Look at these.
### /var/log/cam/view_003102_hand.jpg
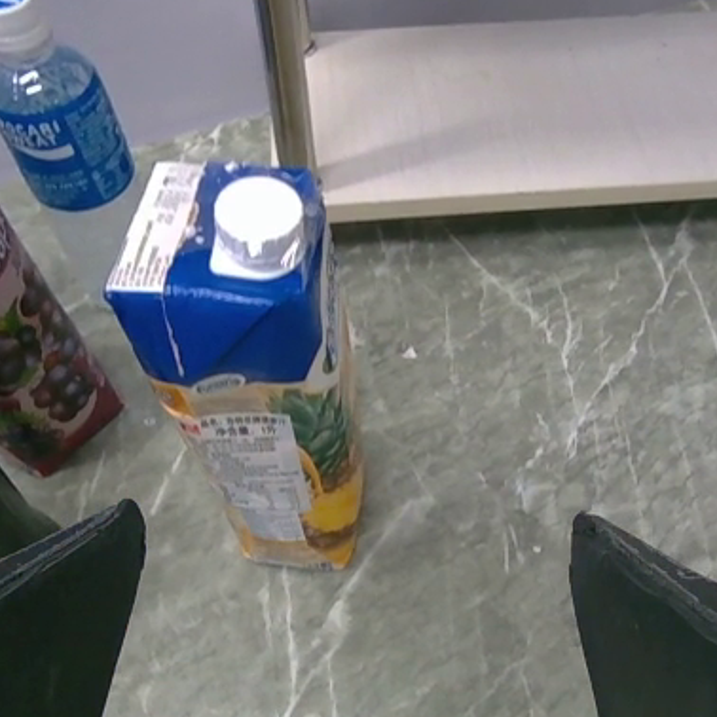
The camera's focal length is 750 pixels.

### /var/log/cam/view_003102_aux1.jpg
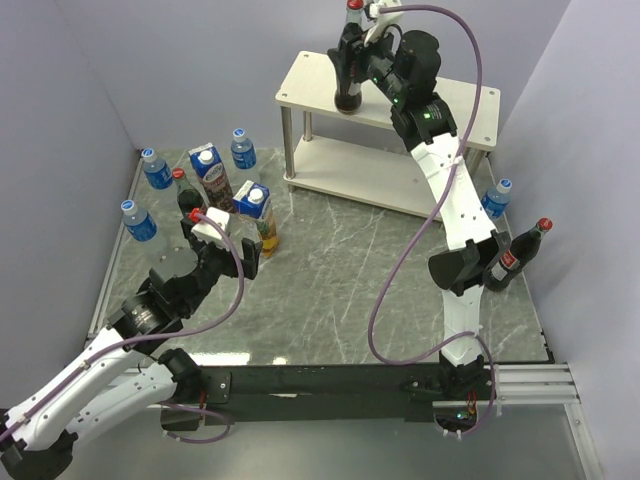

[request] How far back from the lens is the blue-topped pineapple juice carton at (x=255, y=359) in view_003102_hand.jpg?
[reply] 26.1 cm
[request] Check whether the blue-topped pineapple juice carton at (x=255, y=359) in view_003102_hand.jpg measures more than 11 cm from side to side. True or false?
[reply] false
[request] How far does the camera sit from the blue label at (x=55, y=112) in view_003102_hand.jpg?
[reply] 39.4 cm
